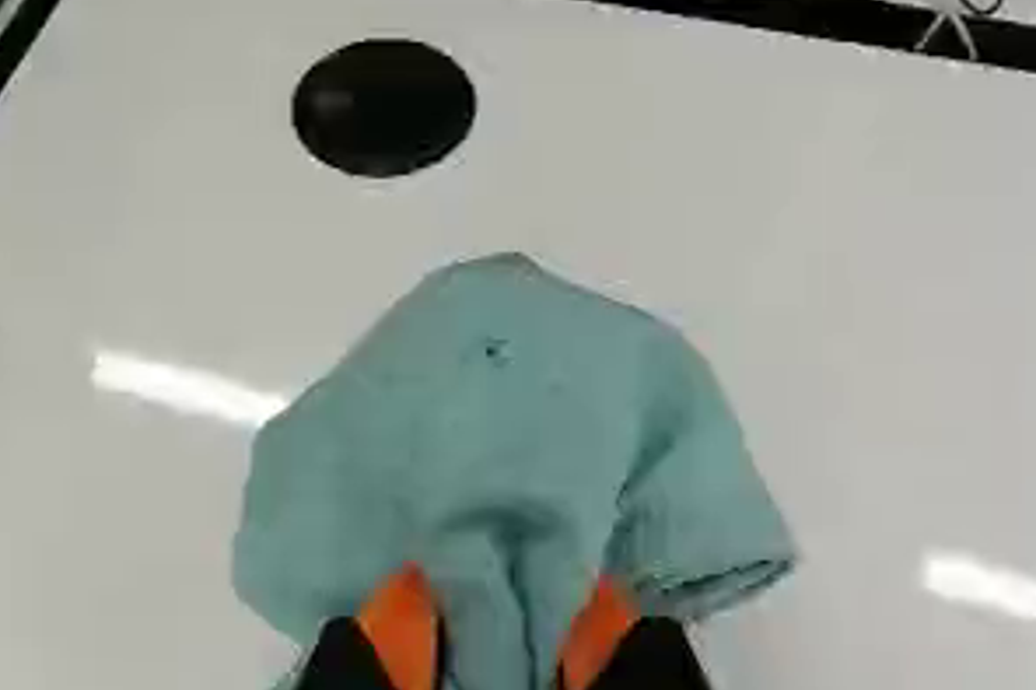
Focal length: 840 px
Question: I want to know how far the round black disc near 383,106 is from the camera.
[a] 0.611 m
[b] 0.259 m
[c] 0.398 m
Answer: [c] 0.398 m

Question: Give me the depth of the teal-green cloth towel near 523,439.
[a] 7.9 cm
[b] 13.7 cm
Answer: [b] 13.7 cm

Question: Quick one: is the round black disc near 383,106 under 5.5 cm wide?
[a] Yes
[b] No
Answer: [b] No

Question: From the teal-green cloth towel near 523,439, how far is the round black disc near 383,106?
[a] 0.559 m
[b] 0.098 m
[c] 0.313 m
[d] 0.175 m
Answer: [c] 0.313 m

